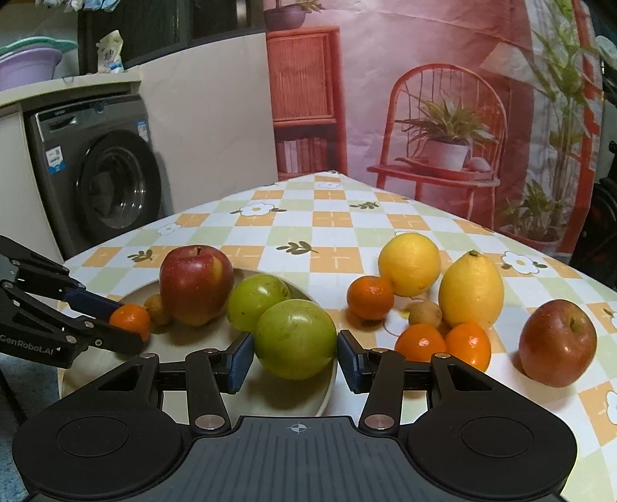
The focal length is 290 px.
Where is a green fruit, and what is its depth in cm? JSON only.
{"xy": [294, 335], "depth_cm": 12.9}
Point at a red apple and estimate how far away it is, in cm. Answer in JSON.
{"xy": [196, 276], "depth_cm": 19.2}
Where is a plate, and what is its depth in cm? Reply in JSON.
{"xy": [264, 394], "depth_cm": 16.8}
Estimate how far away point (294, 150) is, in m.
0.785
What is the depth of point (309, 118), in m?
0.730
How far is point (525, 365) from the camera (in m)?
0.149
